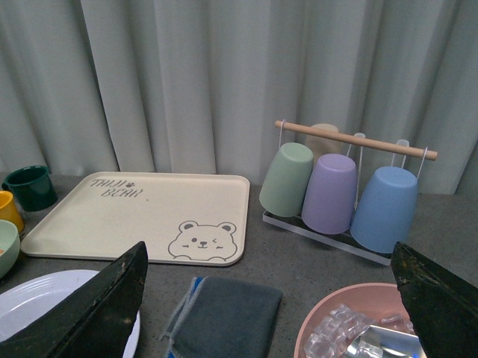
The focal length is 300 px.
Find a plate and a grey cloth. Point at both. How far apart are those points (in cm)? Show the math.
Plate: at (24, 303), depth: about 40.0 cm
Grey cloth: at (225, 316), depth: about 37.3 cm
Gap in the image plane: about 27.5 cm
Depth gap = 40.0 - 37.3 = 2.7 cm
Straight-line distance = sqrt(gap in the image plane^2 + depth gap^2) = sqrt(27.5^2 + 2.7^2) = 27.6 cm
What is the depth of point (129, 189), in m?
0.664
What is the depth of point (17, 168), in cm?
73.2
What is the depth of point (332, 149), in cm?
52.1
